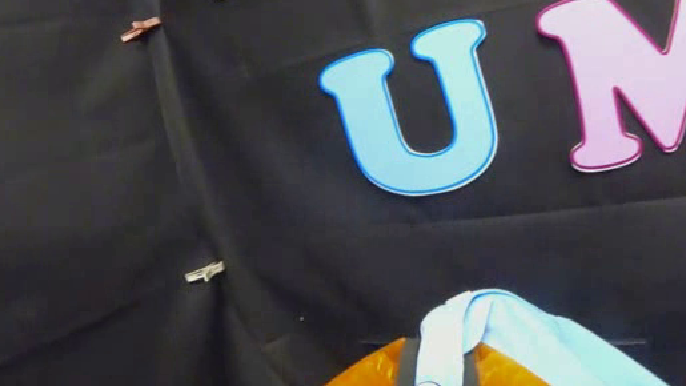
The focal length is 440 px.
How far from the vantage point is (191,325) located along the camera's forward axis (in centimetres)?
105.1

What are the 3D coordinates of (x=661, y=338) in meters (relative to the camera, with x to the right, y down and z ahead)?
(0.599, 0.349, 0.645)

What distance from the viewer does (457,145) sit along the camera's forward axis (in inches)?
29.57

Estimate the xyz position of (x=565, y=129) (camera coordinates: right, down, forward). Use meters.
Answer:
(0.361, -0.119, 0.641)

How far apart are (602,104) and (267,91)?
0.69 m

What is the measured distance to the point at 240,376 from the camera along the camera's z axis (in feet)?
3.68

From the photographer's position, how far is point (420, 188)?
0.82 meters

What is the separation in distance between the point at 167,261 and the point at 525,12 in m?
1.02

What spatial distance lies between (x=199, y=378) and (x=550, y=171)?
102.9cm

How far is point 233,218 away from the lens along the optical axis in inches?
44.30

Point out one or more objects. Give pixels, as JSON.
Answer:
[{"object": "black cloth wall", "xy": [20, 204]}, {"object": "garment", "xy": [573, 373]}]

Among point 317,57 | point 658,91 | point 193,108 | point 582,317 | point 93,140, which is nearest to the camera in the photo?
point 658,91

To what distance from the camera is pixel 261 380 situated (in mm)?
1148

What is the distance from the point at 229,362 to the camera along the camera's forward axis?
1.11 m

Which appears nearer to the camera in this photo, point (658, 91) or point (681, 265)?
point (658, 91)

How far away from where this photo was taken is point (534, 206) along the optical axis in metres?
0.71

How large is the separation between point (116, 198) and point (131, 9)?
2.077 ft

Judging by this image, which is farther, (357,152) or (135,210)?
(135,210)
